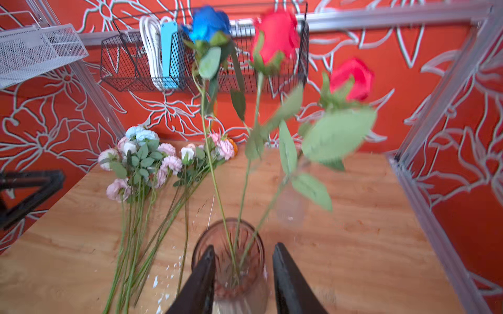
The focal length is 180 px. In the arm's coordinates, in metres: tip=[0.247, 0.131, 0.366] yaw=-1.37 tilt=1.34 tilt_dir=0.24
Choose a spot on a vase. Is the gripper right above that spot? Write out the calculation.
Vase: at (240, 298)
Where the gripper would land: below the picture
Gap right in the picture ≈ -0.026 m
Gap up in the picture ≈ 0.013 m
Picture right, in the arm's axes = (cos(yaw), sin(yaw)) = (cos(-1.37), sin(-1.37)) = (0.199, -0.980)
Picture up, in the arm's axes = (-sin(yaw), cos(yaw)) = (0.980, 0.199)
Move = gap right × picture right + gap up × picture up = -0.026 × (0.199, -0.980) + 0.013 × (0.980, 0.199) = (0.008, 0.028) m
Goal = tip + move = (0.247, 0.131) + (0.008, 0.028) = (0.255, 0.159) m
Length of the move = √(0.008² + 0.028²) = 0.029 m
Lined up (within 0.02 m)? 0.029 ≥ 0.02, so no
